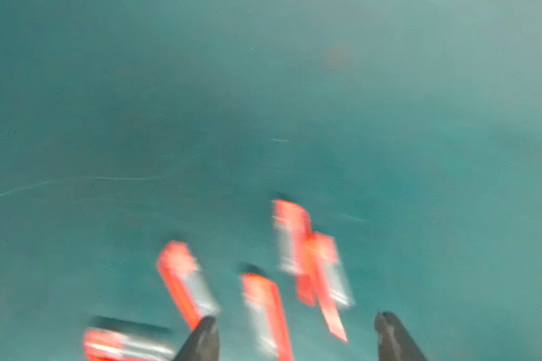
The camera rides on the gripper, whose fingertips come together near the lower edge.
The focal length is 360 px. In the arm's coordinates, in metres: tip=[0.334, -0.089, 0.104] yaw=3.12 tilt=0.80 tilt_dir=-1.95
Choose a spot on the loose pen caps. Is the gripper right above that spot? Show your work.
Loose pen caps: pixel (268, 321)
Where the gripper would land: (234, 292)
Error right in the picture: about 0.018 m
Error up in the picture: about -0.014 m
Picture right, in the arm's axes = (cos(yaw), sin(yaw)) = (cos(3.12), sin(3.12)) = (-1.000, 0.022)
Picture up, in the arm's axes = (-sin(yaw), cos(yaw)) = (-0.022, -1.000)
Move = error right * picture right + error up * picture up = 0.018 * (-1.000, 0.022) + (-0.014) * (-0.022, -1.000) = (-0.018, 0.014) m
Target = tip + move = (0.334, -0.089) + (-0.018, 0.014) = (0.316, -0.075) m
Length of the move = sqrt((-0.018)^2 + 0.014^2) = 0.023 m
Lined up (within 0.02 m)? 0.023 >= 0.02, so no
